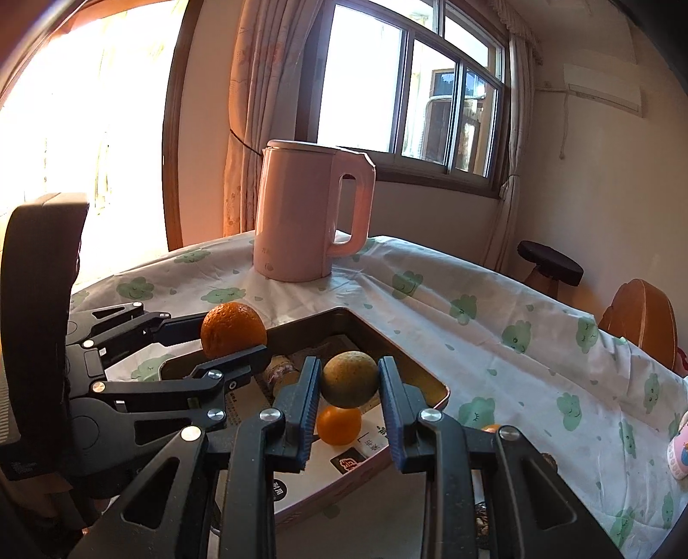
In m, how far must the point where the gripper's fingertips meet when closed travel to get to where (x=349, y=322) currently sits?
0.152

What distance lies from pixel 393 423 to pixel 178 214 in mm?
1089

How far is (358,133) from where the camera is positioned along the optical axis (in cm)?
117.8

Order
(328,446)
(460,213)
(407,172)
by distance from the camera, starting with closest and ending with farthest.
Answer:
(328,446) → (407,172) → (460,213)

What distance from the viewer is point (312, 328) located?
10.55 inches

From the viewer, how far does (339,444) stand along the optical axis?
0.577 ft

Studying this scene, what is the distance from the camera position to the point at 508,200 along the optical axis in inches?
70.49

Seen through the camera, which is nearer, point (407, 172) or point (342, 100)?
point (342, 100)

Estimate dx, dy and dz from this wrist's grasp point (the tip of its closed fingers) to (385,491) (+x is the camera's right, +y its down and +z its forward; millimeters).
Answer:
(27, 105, 23)

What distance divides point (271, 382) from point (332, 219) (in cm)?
27.0

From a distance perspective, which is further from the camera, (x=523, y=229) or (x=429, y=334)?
(x=523, y=229)

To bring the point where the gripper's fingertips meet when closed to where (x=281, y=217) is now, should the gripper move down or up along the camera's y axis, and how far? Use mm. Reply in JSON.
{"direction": "up", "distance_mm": 152}

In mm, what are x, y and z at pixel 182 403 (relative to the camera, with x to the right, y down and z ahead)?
(-73, 48, 94)

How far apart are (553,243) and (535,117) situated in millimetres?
1173

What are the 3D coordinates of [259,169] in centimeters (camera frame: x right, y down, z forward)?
(-31.7, -45.9, 84.2)

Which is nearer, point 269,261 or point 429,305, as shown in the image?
point 429,305

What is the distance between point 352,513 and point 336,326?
0.192 metres

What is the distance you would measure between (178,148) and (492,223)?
90.28 inches

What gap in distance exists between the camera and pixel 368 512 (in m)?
0.137

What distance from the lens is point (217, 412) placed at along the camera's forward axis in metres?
0.092

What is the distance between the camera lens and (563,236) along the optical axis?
166.2cm

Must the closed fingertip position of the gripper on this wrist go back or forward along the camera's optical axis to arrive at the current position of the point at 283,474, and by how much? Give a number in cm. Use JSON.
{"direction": "forward", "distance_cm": 2.6}

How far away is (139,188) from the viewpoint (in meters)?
0.726

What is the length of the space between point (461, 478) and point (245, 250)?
47.5 cm

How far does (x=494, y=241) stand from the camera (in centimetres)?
199.4

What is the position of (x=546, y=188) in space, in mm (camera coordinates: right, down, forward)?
(1750, -941, 1679)

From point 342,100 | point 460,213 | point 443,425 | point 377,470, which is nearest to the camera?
point 443,425
